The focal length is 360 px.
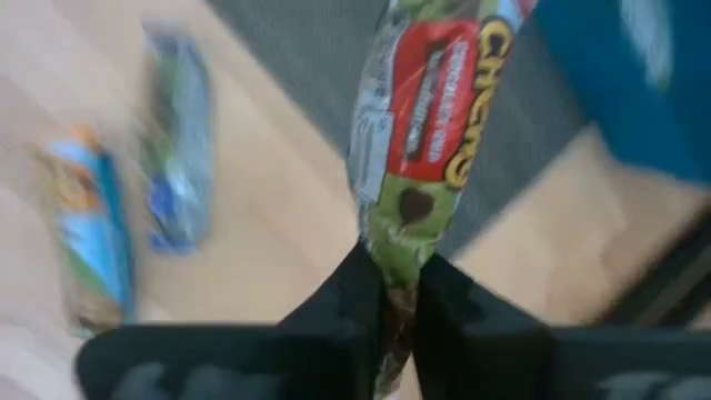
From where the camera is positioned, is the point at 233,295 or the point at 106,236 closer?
the point at 106,236

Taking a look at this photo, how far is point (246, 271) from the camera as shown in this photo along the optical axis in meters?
0.25

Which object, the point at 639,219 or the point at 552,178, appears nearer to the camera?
the point at 552,178

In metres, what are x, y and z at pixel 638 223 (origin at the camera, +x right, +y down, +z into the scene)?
(0.263, 0.023, 0.329)

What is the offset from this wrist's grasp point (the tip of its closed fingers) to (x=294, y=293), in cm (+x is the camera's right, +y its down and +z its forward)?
(-5.5, 5.2, 15.6)

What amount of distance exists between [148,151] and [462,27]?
0.670 feet

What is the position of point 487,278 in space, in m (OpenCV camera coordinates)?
(0.111, 0.067, 0.301)

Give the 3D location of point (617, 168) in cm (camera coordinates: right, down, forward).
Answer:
(23.1, -2.7, 31.2)

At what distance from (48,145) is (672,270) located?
1.670 ft

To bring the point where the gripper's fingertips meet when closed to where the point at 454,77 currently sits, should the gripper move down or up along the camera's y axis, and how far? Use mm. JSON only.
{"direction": "up", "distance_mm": 41}

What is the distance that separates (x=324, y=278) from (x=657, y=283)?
1.056 ft

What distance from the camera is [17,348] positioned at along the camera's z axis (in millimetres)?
229

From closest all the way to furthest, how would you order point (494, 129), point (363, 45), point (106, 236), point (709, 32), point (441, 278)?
point (441, 278), point (106, 236), point (363, 45), point (494, 129), point (709, 32)

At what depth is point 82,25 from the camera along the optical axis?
0.678ft

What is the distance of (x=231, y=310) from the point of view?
0.26m

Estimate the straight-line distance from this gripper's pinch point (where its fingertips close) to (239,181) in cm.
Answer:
16.3

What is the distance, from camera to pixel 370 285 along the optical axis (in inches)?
2.89

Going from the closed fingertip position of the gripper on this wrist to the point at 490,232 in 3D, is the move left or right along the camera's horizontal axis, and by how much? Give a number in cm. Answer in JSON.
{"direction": "right", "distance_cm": 10.1}

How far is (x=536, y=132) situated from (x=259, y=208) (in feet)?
0.73

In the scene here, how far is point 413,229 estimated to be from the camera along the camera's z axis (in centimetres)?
7.8

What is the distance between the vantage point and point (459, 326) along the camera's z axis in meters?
0.06

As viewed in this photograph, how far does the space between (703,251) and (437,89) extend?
424mm

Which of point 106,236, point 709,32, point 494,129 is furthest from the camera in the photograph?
point 709,32

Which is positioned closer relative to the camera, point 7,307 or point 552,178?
point 7,307

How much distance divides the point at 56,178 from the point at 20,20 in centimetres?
9.2

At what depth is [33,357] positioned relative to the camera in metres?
0.23

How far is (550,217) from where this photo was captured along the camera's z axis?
1.001ft
